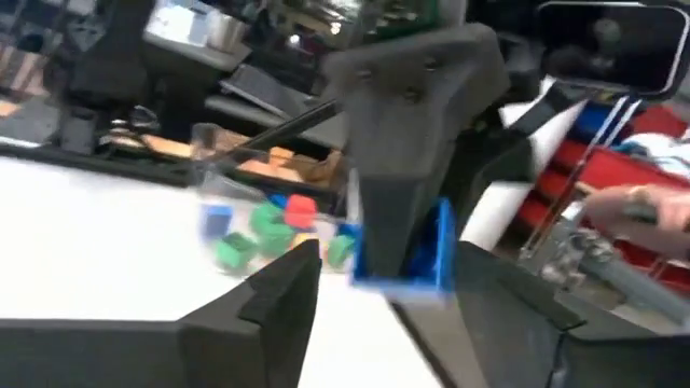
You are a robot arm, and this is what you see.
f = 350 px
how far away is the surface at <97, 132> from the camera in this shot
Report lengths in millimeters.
roughly 430 millimeters
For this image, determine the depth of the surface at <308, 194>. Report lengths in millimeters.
roughly 602 millimeters
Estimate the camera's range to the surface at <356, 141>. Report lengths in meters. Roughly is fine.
roughly 0.12 meters
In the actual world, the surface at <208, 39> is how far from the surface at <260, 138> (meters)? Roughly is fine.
roughly 0.41 meters
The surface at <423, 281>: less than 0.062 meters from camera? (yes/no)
no
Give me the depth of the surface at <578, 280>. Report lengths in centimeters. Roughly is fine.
roughly 186 centimeters
